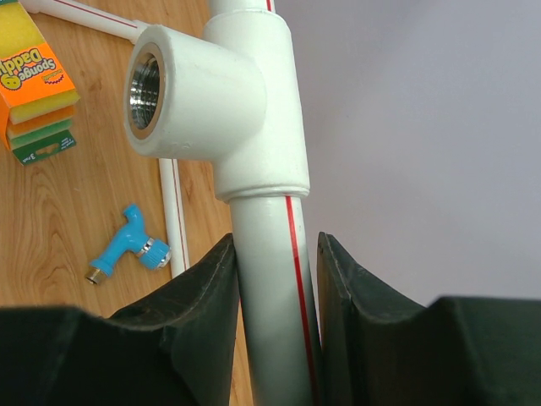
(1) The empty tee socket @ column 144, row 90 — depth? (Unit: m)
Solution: 0.110 metres
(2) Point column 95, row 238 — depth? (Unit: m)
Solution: 0.453 metres
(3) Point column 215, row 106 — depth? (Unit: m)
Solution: 0.102 metres
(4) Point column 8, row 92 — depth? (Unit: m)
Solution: 0.352 metres
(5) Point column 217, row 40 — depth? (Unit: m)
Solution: 0.120 metres
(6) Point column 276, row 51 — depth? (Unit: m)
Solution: 0.121 metres
